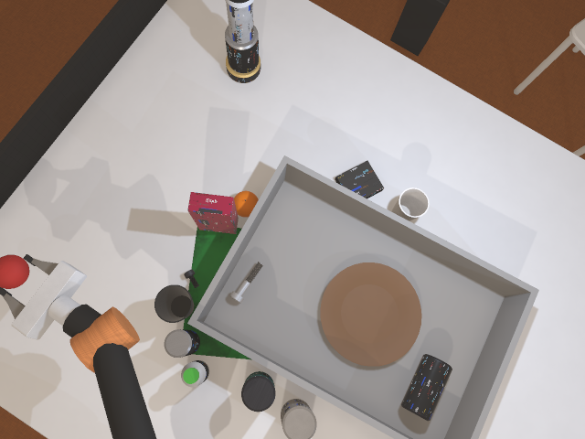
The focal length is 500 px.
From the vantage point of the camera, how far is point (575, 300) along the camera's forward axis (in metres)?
1.154

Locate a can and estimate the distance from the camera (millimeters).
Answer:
(258, 391), 956 millimeters

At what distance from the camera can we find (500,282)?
1.068m

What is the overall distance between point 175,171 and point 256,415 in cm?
57.6

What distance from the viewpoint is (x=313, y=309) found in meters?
1.114

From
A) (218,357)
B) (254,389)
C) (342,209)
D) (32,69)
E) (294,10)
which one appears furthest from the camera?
(32,69)

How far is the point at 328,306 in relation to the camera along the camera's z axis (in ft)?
3.618

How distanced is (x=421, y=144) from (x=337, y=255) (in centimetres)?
35.0

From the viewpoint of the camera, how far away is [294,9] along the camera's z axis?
1286 millimetres

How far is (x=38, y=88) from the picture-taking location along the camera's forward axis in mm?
2162

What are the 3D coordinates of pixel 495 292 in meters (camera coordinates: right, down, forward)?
(0.467, 0.167, 1.145)

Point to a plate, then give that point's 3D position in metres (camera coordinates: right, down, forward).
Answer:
(370,314), at (0.175, 0.211, 1.115)

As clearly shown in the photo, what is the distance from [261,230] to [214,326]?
24.0 centimetres

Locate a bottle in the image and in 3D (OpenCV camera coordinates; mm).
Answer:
(195, 373), at (-189, 299, 969)

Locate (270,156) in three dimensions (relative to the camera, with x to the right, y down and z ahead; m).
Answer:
(-0.054, -0.150, 1.193)

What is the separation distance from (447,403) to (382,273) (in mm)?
311

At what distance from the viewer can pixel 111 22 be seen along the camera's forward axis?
3.672 ft

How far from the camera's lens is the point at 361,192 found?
115.8 cm

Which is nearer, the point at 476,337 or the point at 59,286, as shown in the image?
the point at 59,286

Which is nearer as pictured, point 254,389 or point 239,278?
point 254,389
